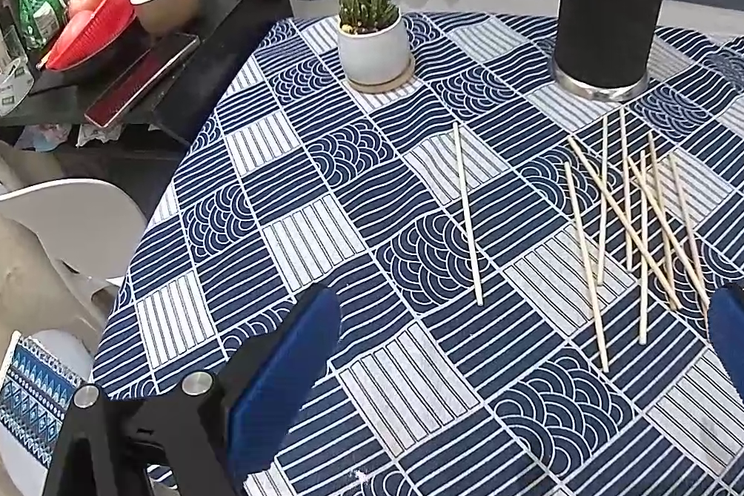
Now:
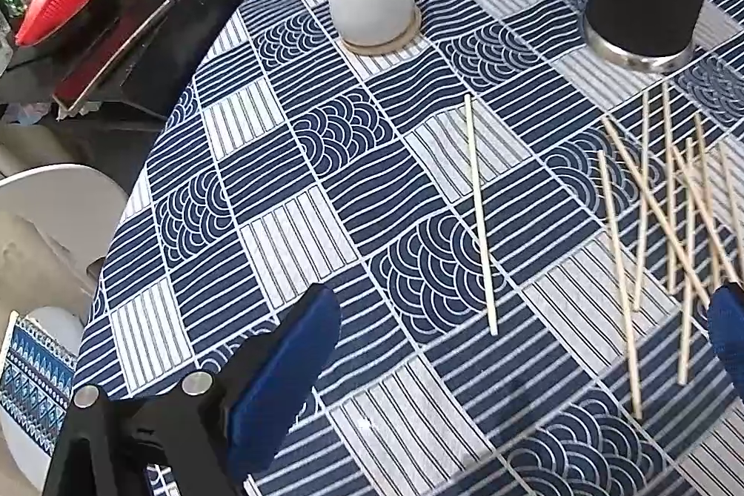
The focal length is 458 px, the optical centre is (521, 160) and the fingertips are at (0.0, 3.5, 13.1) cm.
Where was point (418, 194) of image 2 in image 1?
[416, 199]
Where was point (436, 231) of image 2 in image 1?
[431, 226]
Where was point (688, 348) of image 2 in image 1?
[647, 315]
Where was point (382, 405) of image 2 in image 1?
[385, 365]
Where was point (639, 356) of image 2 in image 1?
[604, 321]
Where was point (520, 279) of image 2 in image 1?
[501, 262]
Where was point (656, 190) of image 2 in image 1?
[615, 191]
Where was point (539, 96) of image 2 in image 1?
[514, 123]
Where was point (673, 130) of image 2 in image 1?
[628, 146]
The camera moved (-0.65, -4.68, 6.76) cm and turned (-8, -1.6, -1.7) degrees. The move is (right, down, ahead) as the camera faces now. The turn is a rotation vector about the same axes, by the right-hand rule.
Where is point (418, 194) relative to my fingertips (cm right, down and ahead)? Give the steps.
Match in image 1: (416, 199)
Lens distortion: small
Corrected for the turn = (416, 199) rotated by (8, 1.6, 1.7) degrees = (429, 132)
Shift in y = 132 - 194 = -62 px
Pixels from centre = 132 - 160 = -28 px
Depth = (focal length · move down - pixels from centre · move ahead) / shift = (458 · (-4.68) - (-28) · 6.76) / (-62) = (-2143.44 - (-189.28)) / (-62) = -1954.16 / (-62) = 31.5 cm
Right of the camera = (x - centre x) · depth / focal length = (418 - 521) · 31.5 / 458 = -7.1 cm
Down from the camera = (y - centre y) · depth / focal length = (194 - 160) · 31.5 / 458 = 2.3 cm
From the fingertips = (right, down, depth) - fingertips = (-7.1, 2.3, 31.5) - (0.0, 3.5, 13.1) = (-7.1, -1.2, 18.4) cm
Would the fingertips close on that exact spot? no
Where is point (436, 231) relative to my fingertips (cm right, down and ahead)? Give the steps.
Match in image 1: (431, 226)
Lens distortion: small
Corrected for the turn = (431, 226) rotated by (8, 1.6, 1.7) degrees = (444, 159)
Shift in y = 159 - 231 = -72 px
Pixels from centre = 159 - 160 = -1 px
Depth = (focal length · move down - pixels from centre · move ahead) / shift = (458 · (-4.68) - (-1) · 6.76) / (-72) = (-2143.44 - (-6.76)) / (-72) = -2136.68 / (-72) = 29.7 cm
Right of the camera ≈ -5.6 cm
Down from the camera ≈ 4.7 cm
From the fingertips = (right, down, depth) - fingertips = (-5.6, 4.7, 29.7) - (0.0, 3.5, 13.1) = (-5.6, 1.2, 16.6) cm
Would the fingertips close on that exact spot? no
